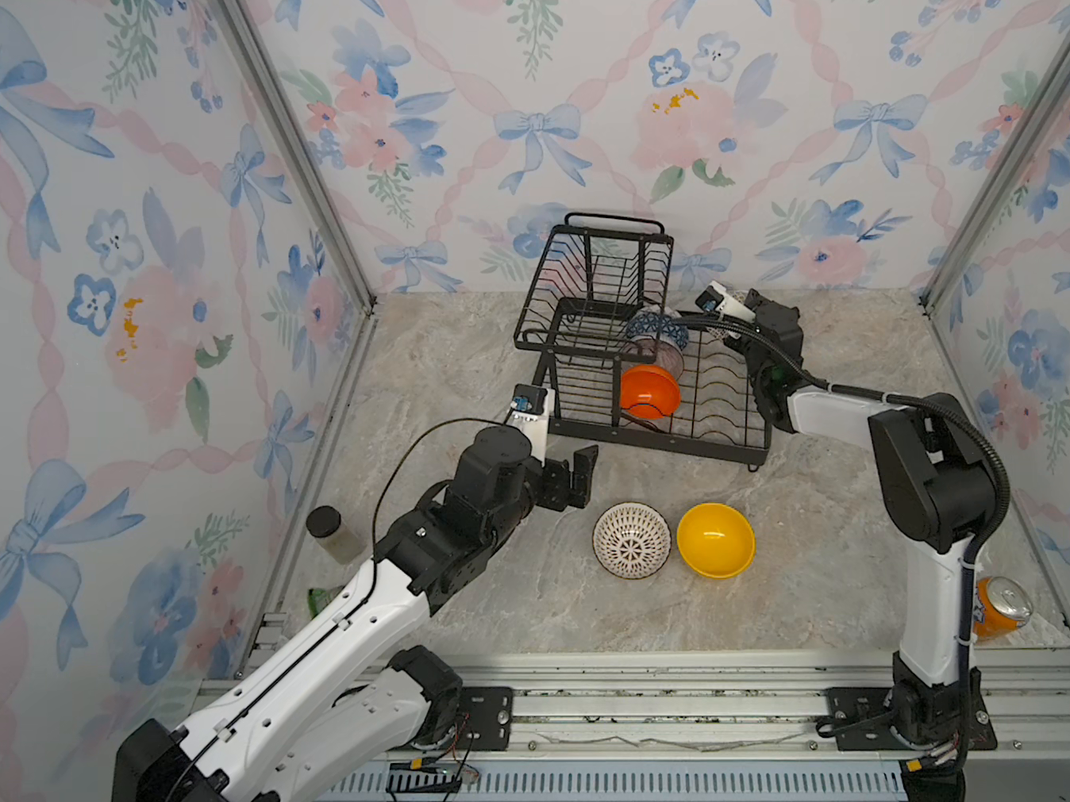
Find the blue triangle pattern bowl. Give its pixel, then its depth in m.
(660, 321), 1.112 m
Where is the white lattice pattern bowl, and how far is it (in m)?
(630, 535), 0.897 m
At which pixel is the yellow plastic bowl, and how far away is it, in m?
(716, 541), 0.869 m
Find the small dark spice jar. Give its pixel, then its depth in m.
(323, 520), 0.816 m
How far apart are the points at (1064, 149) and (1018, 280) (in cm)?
21.9
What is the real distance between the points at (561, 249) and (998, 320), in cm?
79.3
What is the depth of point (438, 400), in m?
1.072
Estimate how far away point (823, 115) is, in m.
0.975
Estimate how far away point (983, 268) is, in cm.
111.5
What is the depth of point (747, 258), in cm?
120.0
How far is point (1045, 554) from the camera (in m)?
0.945
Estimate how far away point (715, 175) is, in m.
1.056
